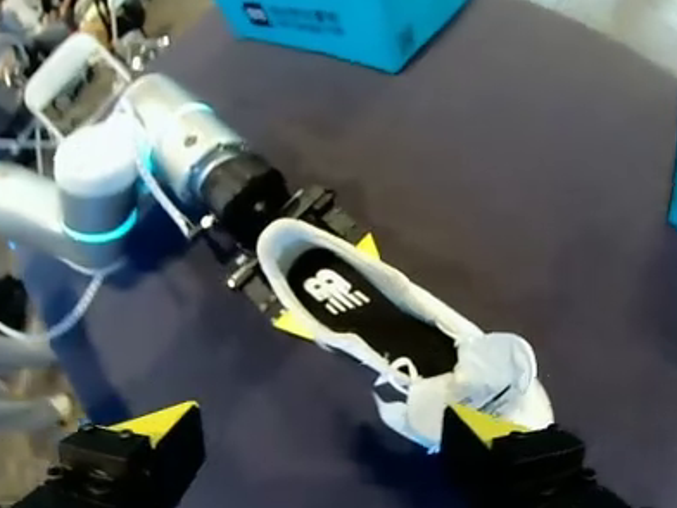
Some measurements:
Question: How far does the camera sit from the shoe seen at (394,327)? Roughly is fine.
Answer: about 30 cm

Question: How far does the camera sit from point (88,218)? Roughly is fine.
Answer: about 32 cm

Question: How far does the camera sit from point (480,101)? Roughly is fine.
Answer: about 42 cm

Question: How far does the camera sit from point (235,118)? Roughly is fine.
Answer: about 51 cm

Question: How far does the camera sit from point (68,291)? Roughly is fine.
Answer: about 47 cm

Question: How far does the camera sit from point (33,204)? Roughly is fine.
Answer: about 31 cm

